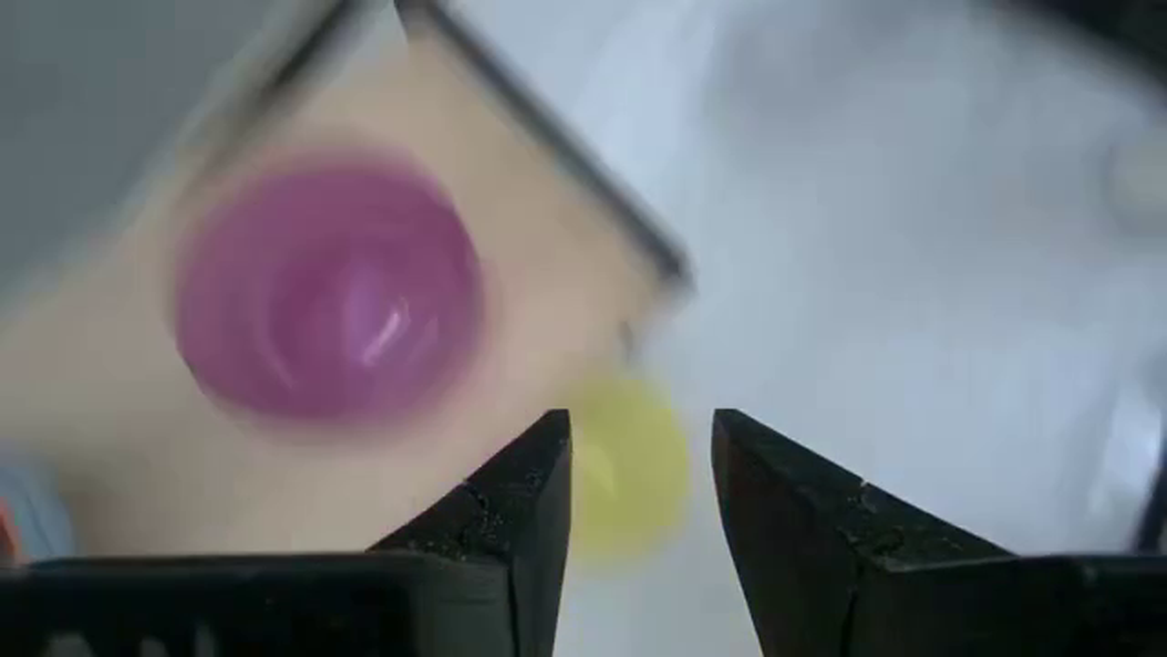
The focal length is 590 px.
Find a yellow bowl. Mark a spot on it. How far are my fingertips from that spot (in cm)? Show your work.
Where the fingertips would meet: pixel (643, 438), depth ≈ 11.0 cm
Yellow bowl: pixel (629, 458), depth ≈ 48.3 cm
Forward = object depth - fingertip depth = 48.3 - 11.0 = 37.3 cm
Right of the fingertips ≈ 2.3 cm
Down from the fingertips ≈ 8.2 cm
Total distance = √(forward² + right² + down²) = √(37.3² + 2.3² + 8.2²) = 38.3 cm
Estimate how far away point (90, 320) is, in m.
0.271
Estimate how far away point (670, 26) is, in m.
0.558
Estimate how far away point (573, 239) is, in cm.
30.2
